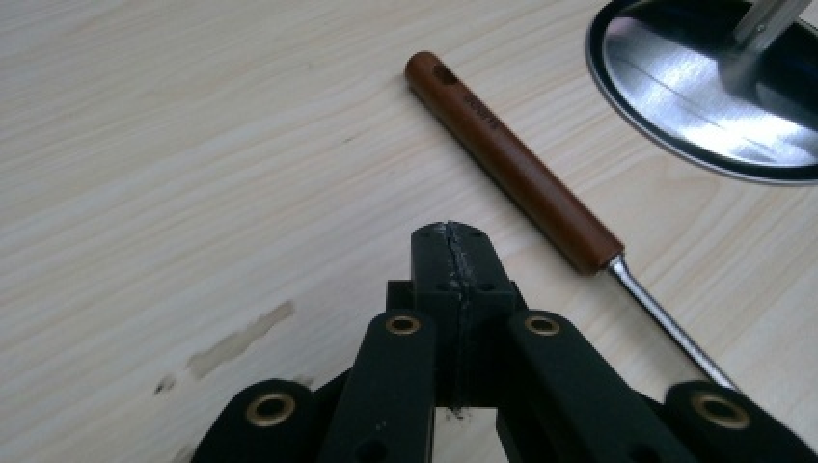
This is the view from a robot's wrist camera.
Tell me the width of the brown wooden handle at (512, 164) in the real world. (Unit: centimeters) It's about 1.9 centimeters across.
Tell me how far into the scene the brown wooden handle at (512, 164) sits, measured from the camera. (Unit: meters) Approximately 0.170 meters.
